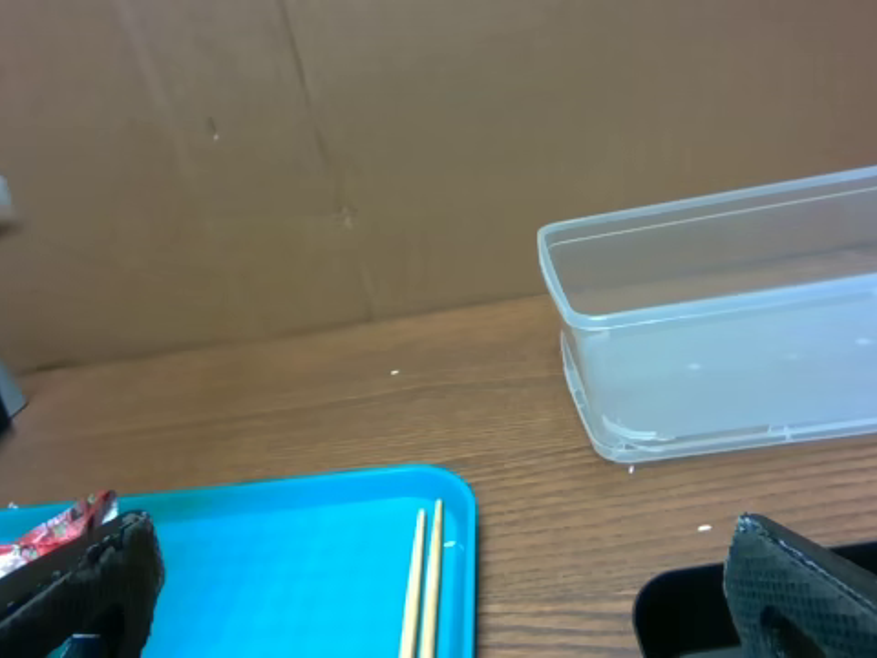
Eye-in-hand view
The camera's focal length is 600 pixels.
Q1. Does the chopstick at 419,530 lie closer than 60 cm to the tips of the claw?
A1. Yes

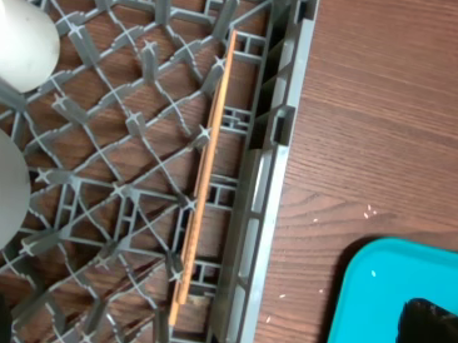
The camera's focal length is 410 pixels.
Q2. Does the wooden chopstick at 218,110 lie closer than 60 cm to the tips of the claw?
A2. Yes

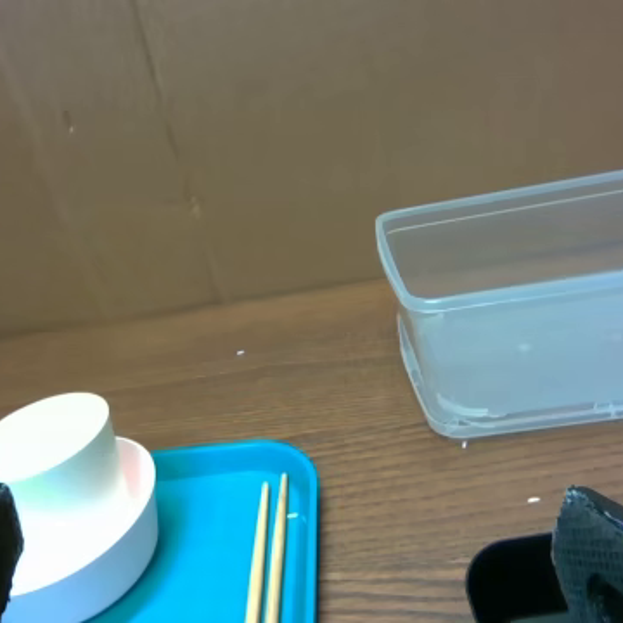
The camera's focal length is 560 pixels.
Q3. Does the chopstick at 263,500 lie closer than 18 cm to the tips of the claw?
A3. No

